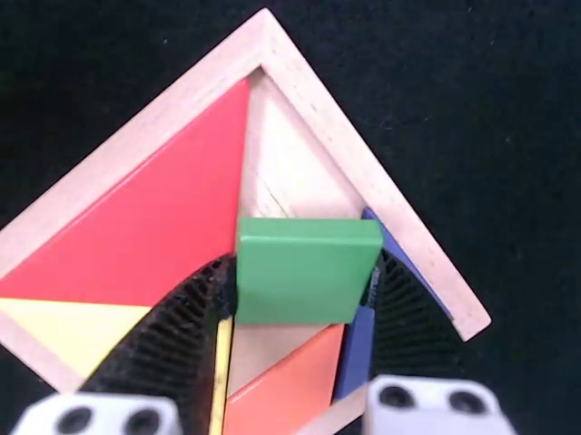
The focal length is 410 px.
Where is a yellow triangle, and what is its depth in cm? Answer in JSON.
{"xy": [82, 333], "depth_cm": 12.9}
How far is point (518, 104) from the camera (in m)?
0.130
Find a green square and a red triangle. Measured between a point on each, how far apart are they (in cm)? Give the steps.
Green square: at (303, 269), depth: about 11.7 cm
Red triangle: at (164, 222), depth: about 12.3 cm
Offset across the image: about 4.3 cm
Depth offset = 12.3 - 11.7 = 0.6 cm
Distance = sqrt(offset across the image^2 + depth offset^2) = sqrt(4.3^2 + 0.6^2) = 4.3 cm
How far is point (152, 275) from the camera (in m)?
0.127
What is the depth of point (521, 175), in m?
0.136
